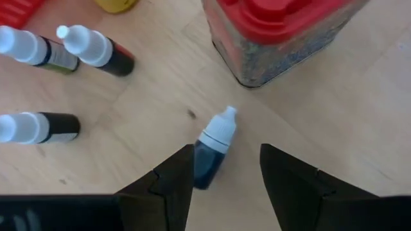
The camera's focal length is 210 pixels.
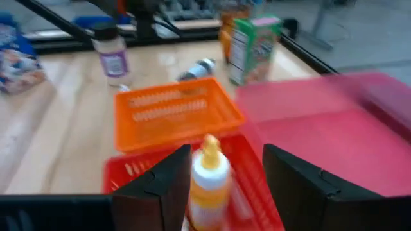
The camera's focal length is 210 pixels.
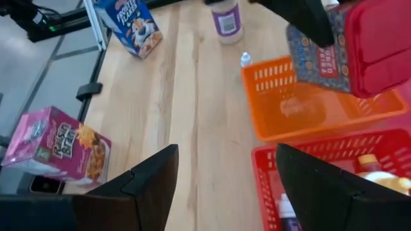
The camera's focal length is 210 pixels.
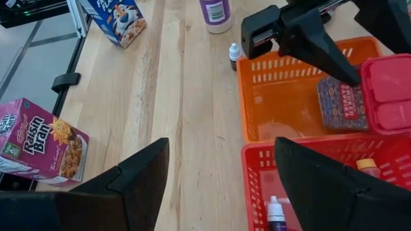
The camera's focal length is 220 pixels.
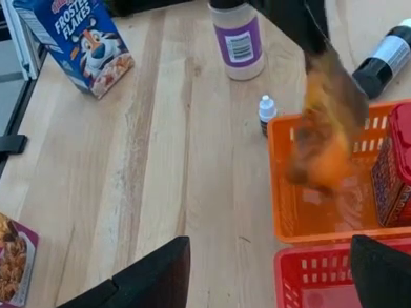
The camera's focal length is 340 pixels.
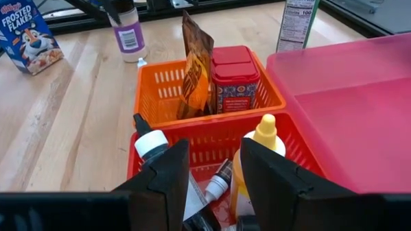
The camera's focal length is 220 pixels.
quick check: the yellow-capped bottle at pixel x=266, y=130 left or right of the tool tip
Right for the yellow-capped bottle at pixel x=266, y=130.
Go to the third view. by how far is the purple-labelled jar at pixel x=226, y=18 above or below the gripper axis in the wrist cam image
The purple-labelled jar at pixel x=226, y=18 is 0.087 metres up.
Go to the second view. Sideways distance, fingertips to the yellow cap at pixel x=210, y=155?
Best guess: 0.008 metres left.
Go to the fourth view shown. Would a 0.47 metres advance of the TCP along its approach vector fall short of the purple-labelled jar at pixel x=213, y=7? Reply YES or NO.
NO.
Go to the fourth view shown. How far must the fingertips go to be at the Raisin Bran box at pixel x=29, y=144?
It's 0.249 metres.
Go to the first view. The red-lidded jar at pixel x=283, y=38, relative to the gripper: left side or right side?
For the red-lidded jar at pixel x=283, y=38, it's right.
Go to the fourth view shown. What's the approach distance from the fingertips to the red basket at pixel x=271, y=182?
About 0.114 metres, forward only.
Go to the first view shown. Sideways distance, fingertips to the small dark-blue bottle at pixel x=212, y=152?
About 0.008 metres left, I think.
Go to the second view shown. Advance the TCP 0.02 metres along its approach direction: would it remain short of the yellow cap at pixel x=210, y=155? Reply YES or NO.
YES.
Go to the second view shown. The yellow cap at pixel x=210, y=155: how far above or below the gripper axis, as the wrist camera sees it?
Move 0.022 metres down.
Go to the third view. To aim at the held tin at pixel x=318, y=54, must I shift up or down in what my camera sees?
In the picture, up.
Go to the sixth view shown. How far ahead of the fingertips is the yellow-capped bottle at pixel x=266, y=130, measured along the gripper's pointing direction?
Estimated 0.013 metres.
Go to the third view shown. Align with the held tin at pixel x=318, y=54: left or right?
Right, no doubt.
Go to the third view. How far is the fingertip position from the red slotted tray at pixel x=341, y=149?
I'd put it at 0.183 metres.
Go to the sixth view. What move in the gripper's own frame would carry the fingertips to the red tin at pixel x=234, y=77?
About 0.029 metres right, 0.010 metres up and 0.115 metres forward.
